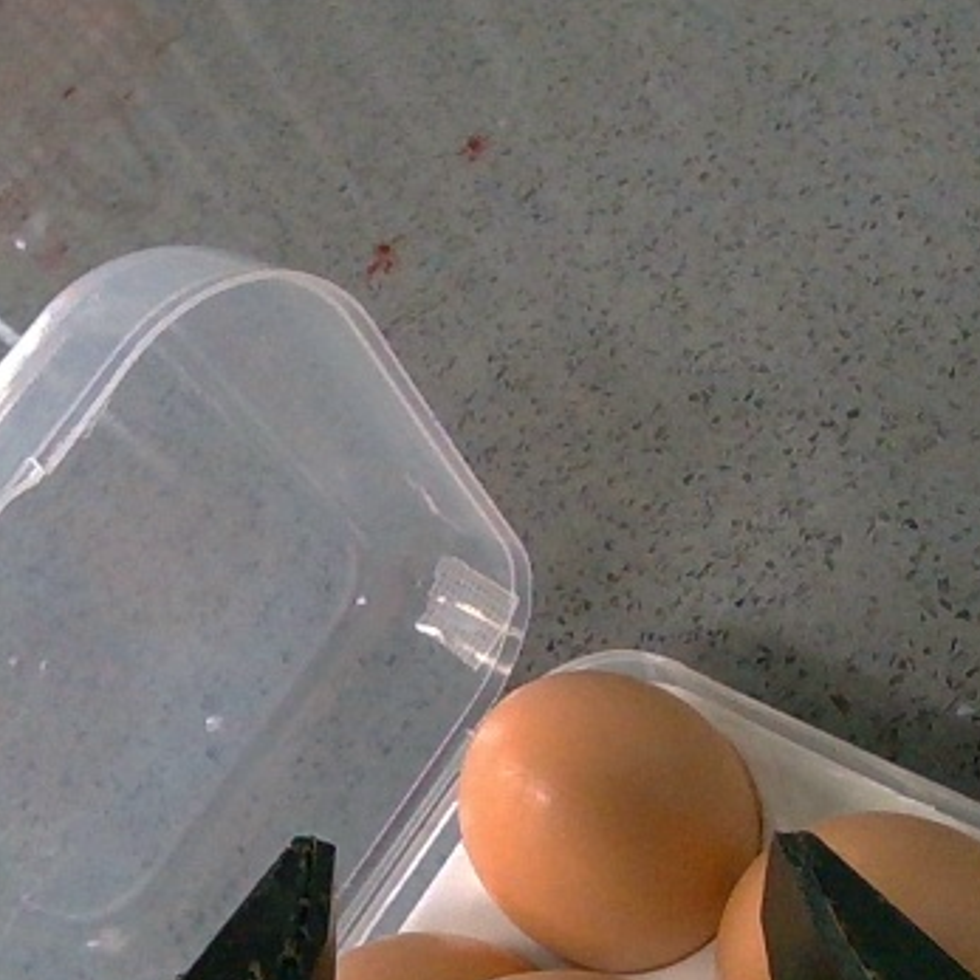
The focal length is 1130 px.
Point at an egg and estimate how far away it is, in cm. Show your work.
Position in the image: (608, 806)
Edge pixels: (537, 940), (668, 693)
Span in pixels = √((668 − 537)² + (940 − 693)²) = 280 px
True span ≈ 4.0 cm
Depth = focal length × true span / span in pixels = 1130 × 4.0 / 280 = 16.1 cm
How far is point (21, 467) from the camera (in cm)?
11.3
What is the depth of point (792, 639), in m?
0.209
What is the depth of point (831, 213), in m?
0.256
